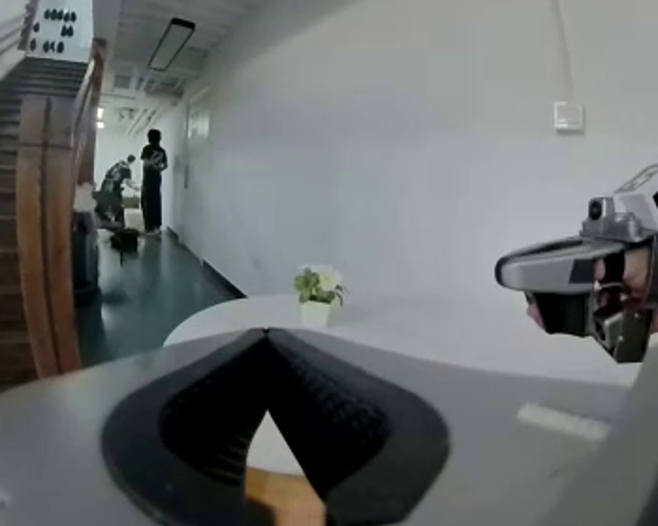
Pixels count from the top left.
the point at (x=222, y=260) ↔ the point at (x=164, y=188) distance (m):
2.62
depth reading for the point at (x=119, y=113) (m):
3.56
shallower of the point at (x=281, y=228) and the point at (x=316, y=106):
point at (x=316, y=106)
